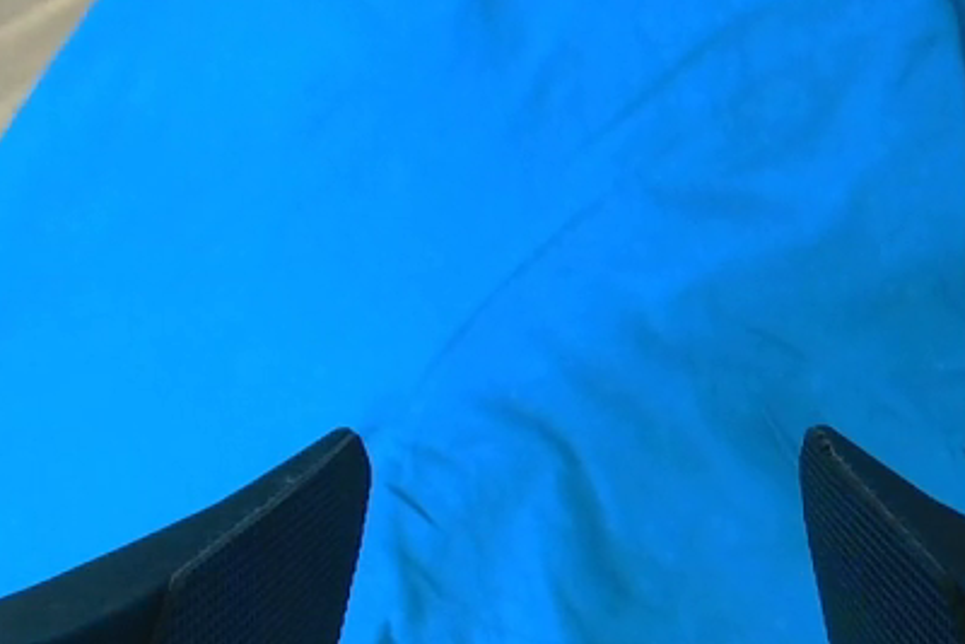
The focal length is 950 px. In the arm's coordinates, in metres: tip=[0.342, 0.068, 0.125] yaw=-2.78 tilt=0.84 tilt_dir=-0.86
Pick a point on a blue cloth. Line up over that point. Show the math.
Blue cloth: pixel (548, 121)
Where the gripper would land: (740, 361)
Offset right in the picture ~ -0.053 m
Offset up in the picture ~ 0.064 m
Picture right, in the arm's axes = (cos(yaw), sin(yaw)) = (cos(-2.78), sin(-2.78)) = (-0.935, -0.354)
Picture up, in the arm's axes = (-sin(yaw), cos(yaw)) = (0.354, -0.935)
Move = offset right * picture right + offset up * picture up = -0.053 * (-0.935, -0.354) + 0.064 * (0.354, -0.935) = (0.072, -0.041) m
Goal = tip + move = (0.342, 0.068) + (0.072, -0.041) = (0.414, 0.027) m
Distance to move = sqrt(0.072**2 + (-0.041)**2) = 0.083 m
Lined up to begin with (within 0.02 m)? 0.083 >= 0.02, so no
